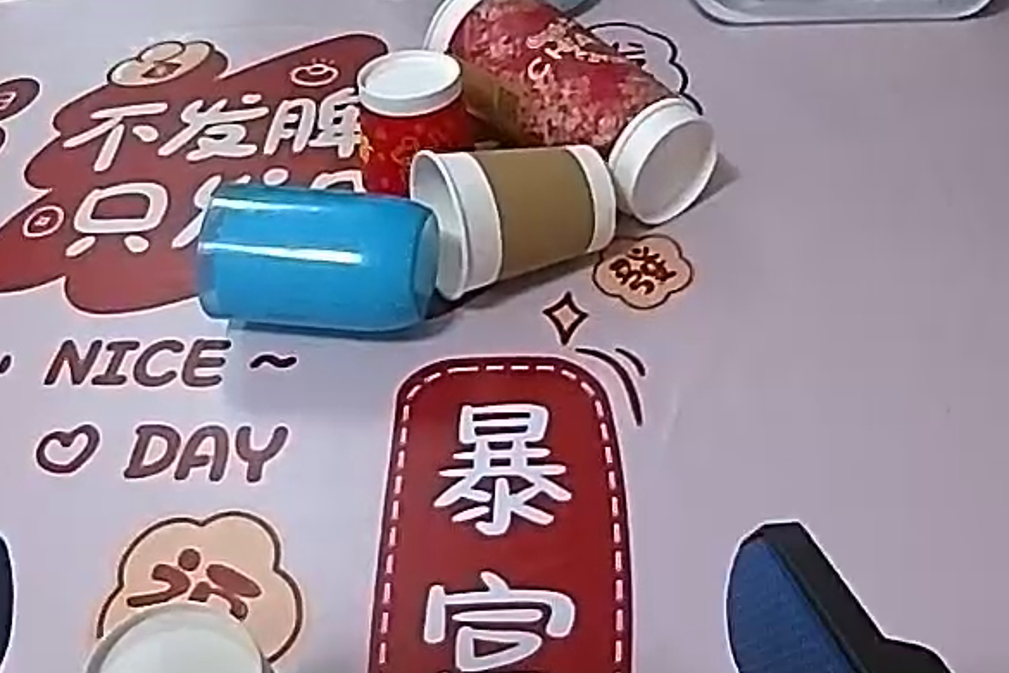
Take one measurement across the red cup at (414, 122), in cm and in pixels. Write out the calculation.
Real size: about 5.9 cm
Edge pixels: (359, 125), (474, 120)
Size in the image = sqrt((474 - 359)^2 + (125 - 120)^2) = 115 px
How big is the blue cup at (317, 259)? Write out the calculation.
Real size: about 10.9 cm
Edge pixels: (197, 249), (434, 270)
Size in the image = sqrt((434 - 197)^2 + (270 - 249)^2) = 238 px
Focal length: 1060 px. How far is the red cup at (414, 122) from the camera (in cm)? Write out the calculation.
Depth = focal length * real size / size in the image = 1060 * 5.9 / 115 = 54.4 cm
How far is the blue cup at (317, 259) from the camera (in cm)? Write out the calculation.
Depth = focal length * real size / size in the image = 1060 * 10.9 / 238 = 48.5 cm
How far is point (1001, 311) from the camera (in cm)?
45.7
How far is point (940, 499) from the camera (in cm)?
38.1
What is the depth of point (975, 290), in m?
0.47
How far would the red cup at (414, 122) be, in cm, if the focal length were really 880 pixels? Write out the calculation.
Depth = focal length * real size / size in the image = 880 * 5.9 / 115 = 45.1 cm
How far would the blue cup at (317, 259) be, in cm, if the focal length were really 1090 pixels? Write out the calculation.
Depth = focal length * real size / size in the image = 1090 * 10.9 / 238 = 49.9 cm
